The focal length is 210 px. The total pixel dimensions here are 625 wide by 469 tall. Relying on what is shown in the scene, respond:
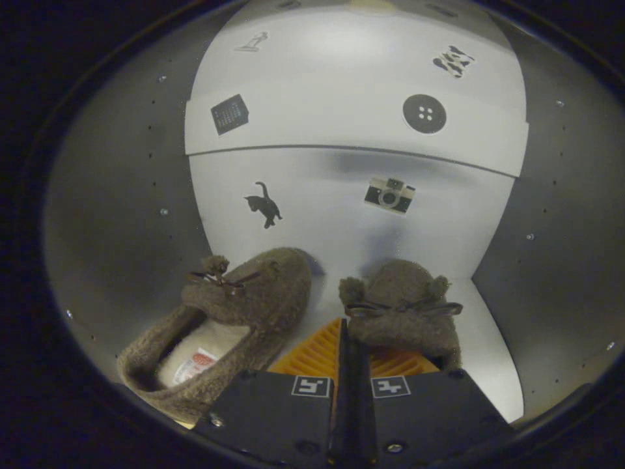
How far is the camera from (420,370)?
6.8 centimetres

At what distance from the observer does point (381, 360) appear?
0.087 meters

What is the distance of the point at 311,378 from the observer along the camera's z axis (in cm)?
6.6

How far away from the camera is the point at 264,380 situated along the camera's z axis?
63mm

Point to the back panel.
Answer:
(331, 215)

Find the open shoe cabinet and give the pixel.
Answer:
(578, 227)

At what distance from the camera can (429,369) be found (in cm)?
6.7
